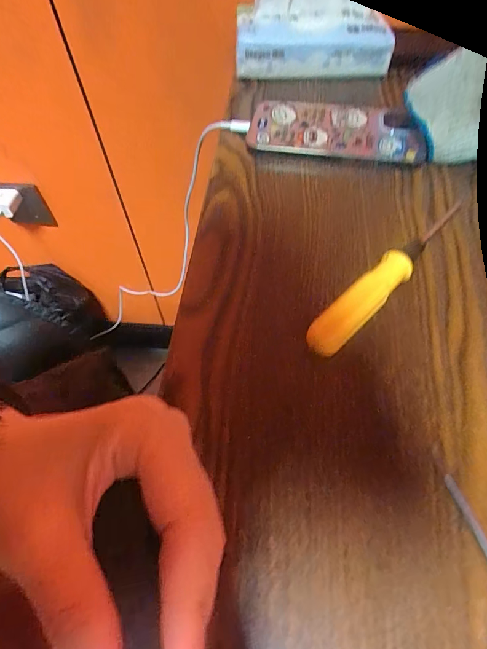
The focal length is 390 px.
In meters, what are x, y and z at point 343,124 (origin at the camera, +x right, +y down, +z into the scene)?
(0.082, -0.164, 0.317)

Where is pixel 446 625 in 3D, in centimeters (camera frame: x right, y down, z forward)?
(8.1, 12.0, 15.4)

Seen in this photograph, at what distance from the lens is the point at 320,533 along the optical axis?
0.173m

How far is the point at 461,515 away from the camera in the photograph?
0.176m

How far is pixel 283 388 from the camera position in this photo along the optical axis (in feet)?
0.676

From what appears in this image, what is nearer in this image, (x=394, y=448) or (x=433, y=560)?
(x=433, y=560)

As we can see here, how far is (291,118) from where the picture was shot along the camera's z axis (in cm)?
32.0

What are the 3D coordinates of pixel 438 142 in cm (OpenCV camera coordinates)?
(14.7, -13.7, 29.0)

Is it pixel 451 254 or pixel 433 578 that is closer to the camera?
pixel 433 578

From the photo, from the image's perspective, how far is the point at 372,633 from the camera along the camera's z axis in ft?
0.504

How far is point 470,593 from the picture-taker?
0.524ft

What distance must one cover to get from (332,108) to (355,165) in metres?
0.066

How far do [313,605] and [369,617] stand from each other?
23 mm

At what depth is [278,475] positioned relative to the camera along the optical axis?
183mm

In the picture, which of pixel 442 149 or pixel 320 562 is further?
pixel 442 149

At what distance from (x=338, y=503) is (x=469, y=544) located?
0.058 m

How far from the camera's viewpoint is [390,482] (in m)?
0.184

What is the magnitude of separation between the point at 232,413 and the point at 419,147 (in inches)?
9.78

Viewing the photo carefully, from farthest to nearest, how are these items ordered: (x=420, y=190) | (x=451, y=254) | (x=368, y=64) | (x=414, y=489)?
(x=368, y=64), (x=420, y=190), (x=451, y=254), (x=414, y=489)

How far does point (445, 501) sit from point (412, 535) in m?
0.023

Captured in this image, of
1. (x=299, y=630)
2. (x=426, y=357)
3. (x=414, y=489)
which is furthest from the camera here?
(x=426, y=357)

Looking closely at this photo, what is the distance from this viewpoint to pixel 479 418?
199 mm
